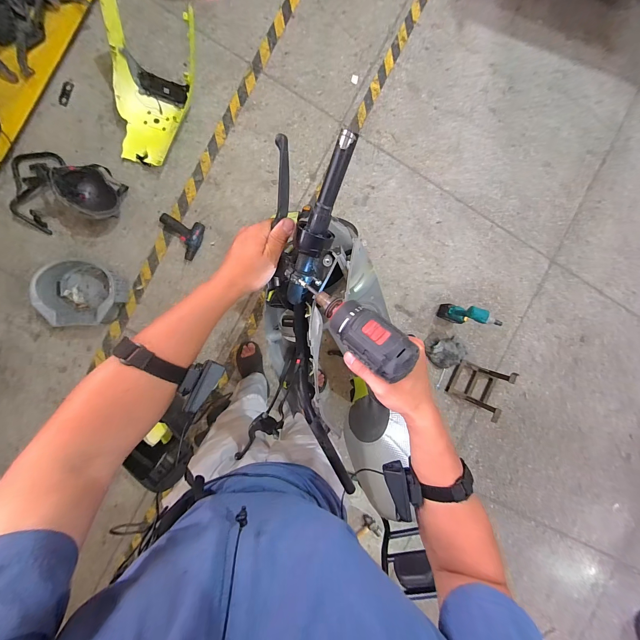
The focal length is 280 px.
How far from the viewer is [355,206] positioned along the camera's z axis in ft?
4.913

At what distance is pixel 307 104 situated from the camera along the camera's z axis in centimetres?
138.1

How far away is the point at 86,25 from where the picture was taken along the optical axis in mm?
1259

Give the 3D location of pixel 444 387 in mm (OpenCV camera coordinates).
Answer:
(705, 380, 1580)

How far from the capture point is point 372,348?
0.305 m

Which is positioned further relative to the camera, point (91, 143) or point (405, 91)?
point (405, 91)

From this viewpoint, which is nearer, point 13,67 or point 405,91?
point 13,67

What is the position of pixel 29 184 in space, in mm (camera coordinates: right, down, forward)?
(-1302, -607, 1259)

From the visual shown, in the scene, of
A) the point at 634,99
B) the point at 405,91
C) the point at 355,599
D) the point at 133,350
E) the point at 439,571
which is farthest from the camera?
the point at 634,99

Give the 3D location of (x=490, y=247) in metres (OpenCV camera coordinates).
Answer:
(0.972, -0.410, 1.588)

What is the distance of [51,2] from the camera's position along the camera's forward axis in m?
1.137

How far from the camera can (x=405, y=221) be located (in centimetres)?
151.0

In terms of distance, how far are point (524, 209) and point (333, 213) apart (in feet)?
3.650

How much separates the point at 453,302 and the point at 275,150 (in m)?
1.246

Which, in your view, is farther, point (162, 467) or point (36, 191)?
point (36, 191)

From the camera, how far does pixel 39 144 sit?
1.225m

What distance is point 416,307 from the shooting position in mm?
1553

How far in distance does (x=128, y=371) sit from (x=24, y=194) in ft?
5.182

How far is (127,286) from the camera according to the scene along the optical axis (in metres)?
1.337

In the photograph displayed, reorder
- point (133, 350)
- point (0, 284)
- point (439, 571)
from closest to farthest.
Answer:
point (133, 350) → point (439, 571) → point (0, 284)

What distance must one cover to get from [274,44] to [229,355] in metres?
1.546

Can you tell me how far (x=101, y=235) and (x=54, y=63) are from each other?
728 millimetres

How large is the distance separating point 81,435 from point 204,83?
1654mm
